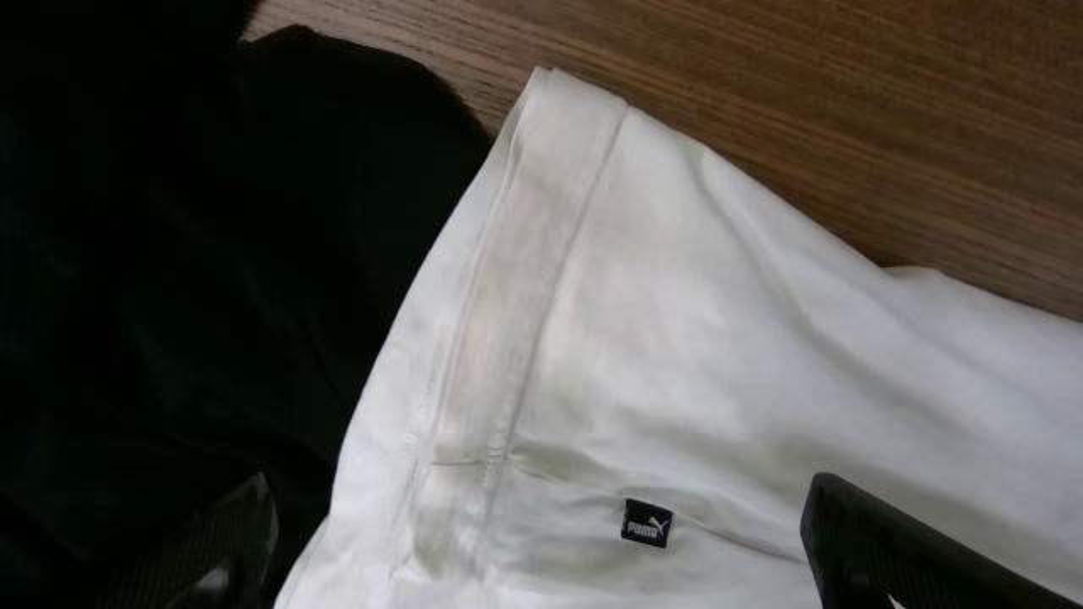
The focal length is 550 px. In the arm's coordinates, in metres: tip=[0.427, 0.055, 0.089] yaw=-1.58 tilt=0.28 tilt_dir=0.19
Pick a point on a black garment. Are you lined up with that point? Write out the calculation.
Black garment: at (234, 178)
Going straight down, the gripper lands at: (555, 361)
Offset right in the picture ≈ -0.097 m
Offset up in the picture ≈ 0.057 m
Picture right, in the arm's axes = (cos(yaw), sin(yaw)) = (cos(-1.58), sin(-1.58)) = (-0.009, -1.000)
Picture up, in the arm's axes = (-sin(yaw), cos(yaw)) = (1.000, -0.009)
Move = offset right * picture right + offset up * picture up = -0.097 * (-0.009, -1.000) + 0.057 * (1.000, -0.009) = (0.058, 0.096) m
Target = tip + move = (0.427, 0.055) + (0.058, 0.096) = (0.485, 0.151) m
Distance to move = sqrt(0.058^2 + 0.096^2) = 0.112 m
Lined up (within 0.02 m)? 0.112 >= 0.02, so no
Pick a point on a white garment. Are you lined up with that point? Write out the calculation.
White garment: at (655, 352)
Going straight down, the gripper lands at: (555, 361)
Offset right in the picture ≈ 0.034 m
Offset up in the picture ≈ 0.000 m
Picture right, in the arm's axes = (cos(yaw), sin(yaw)) = (cos(-1.58), sin(-1.58)) = (-0.009, -1.000)
Picture up, in the arm's axes = (-sin(yaw), cos(yaw)) = (1.000, -0.009)
Move = offset right * picture right + offset up * picture up = 0.034 * (-0.009, -1.000) + 0.000 * (1.000, -0.009) = (0.000, -0.034) m
Target = tip + move = (0.427, 0.055) + (0.000, -0.034) = (0.427, 0.021) m
Distance to move = sqrt(0.000^2 + (-0.034)^2) = 0.034 m
Lined up (within 0.02 m)? 0.034 >= 0.02, so no
